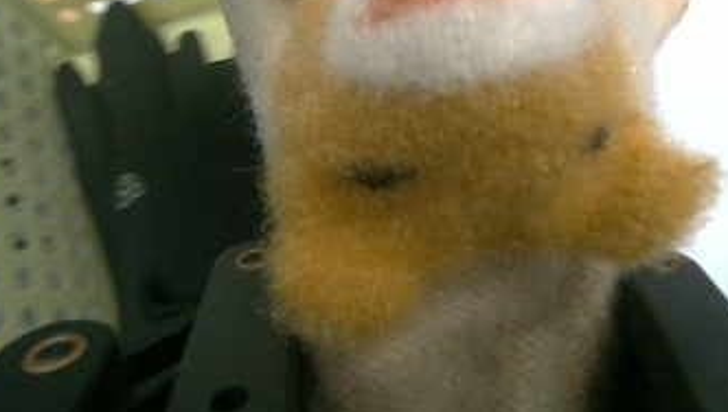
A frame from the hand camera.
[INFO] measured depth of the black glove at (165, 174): 21.5 centimeters
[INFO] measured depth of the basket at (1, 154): 19.8 centimeters
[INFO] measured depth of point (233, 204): 20.8 centimeters
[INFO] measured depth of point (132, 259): 21.2 centimeters
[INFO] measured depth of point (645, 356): 6.3 centimeters
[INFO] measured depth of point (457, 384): 6.6 centimeters
